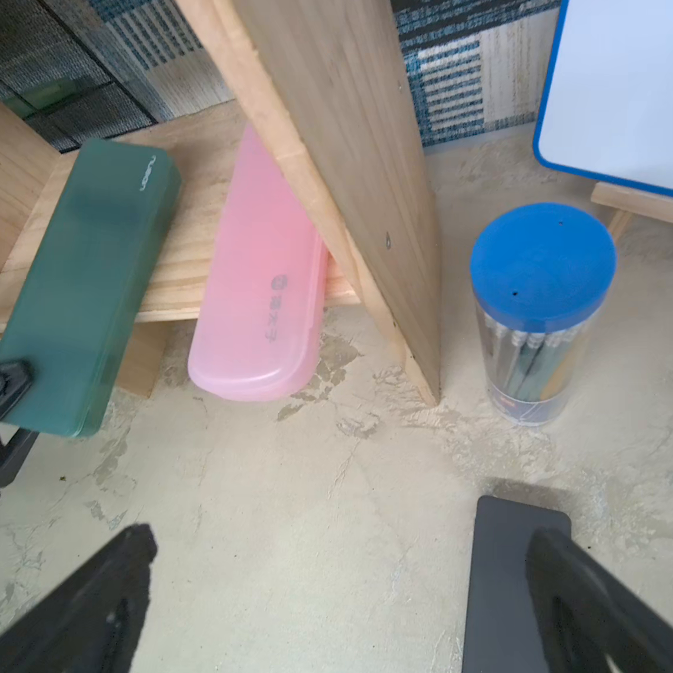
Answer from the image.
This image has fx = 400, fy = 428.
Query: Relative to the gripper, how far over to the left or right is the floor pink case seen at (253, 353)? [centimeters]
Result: For the floor pink case seen at (253, 353): 4.7 centimeters to the left.
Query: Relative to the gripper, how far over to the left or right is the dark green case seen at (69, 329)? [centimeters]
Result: For the dark green case seen at (69, 329): 18.8 centimeters to the left.
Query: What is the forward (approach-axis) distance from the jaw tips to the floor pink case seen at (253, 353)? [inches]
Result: Close to 4.7 inches.
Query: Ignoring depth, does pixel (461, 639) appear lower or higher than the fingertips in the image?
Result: In the image, pixel (461, 639) appears lower than the fingertips.
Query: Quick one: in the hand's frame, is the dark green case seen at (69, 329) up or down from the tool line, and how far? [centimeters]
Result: The TCP, moving up or down in the gripper frame to center on the dark green case seen at (69, 329), needs to go 3.5 centimeters down.
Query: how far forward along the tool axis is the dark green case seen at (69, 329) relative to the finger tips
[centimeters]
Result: The dark green case seen at (69, 329): 17.9 centimeters.
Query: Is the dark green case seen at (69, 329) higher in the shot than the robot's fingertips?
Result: Yes.
